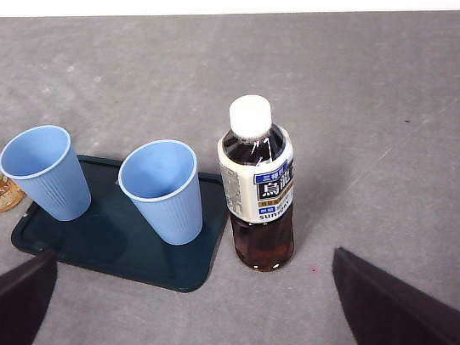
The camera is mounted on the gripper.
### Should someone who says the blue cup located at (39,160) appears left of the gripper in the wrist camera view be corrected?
no

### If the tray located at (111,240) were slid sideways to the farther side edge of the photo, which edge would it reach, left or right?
right

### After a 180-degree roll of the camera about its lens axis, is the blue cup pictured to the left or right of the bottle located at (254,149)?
right

